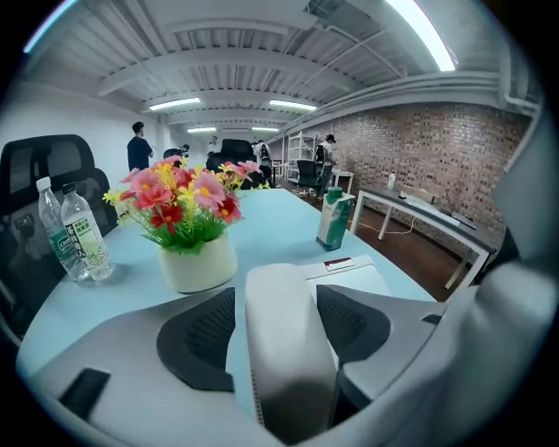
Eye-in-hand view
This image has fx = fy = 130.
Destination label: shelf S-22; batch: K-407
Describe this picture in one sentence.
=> A wide fisheye view shows a pale blue table with a white pot of colourful flowers, two clear bottles and a green and white carton, in a large room with a brick-patterned wall and people in the background.
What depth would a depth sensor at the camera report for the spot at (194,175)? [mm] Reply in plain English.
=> Looks like 113 mm.
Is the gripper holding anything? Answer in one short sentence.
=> It's hard to tell, because the pale gripper parts hide whatever might be between the dark pads.
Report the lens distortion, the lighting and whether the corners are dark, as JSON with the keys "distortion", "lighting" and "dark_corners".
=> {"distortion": "strong fisheye", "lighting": "bright indoor ceiling lights", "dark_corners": true}
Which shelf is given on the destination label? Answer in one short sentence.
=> The label gives shelf S-22.
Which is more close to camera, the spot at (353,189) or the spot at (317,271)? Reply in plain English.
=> It's the spot at (317,271).
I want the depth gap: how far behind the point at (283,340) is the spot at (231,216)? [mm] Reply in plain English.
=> The spot at (231,216) is farther by 76 mm.
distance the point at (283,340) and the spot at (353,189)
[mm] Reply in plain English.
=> roughly 3744 mm
